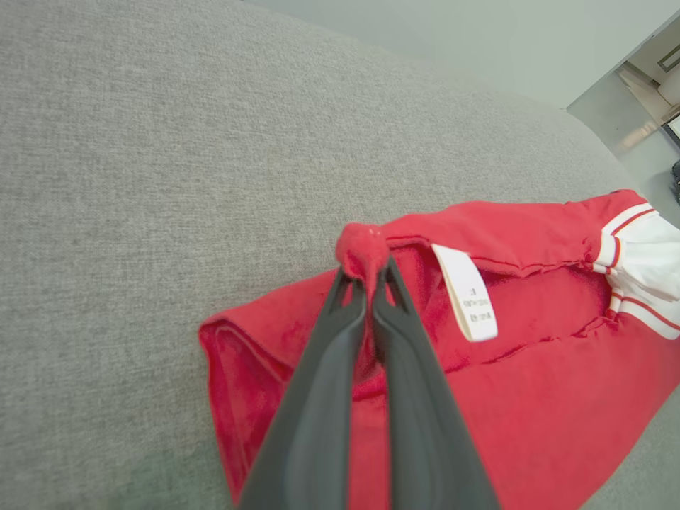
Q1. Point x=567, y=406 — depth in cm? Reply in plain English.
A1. Somewhere near 18.7 cm.

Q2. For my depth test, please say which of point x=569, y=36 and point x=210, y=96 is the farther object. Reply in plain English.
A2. Point x=569, y=36, it's more distant.

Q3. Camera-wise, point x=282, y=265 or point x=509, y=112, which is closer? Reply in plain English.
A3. The closer one is point x=282, y=265.

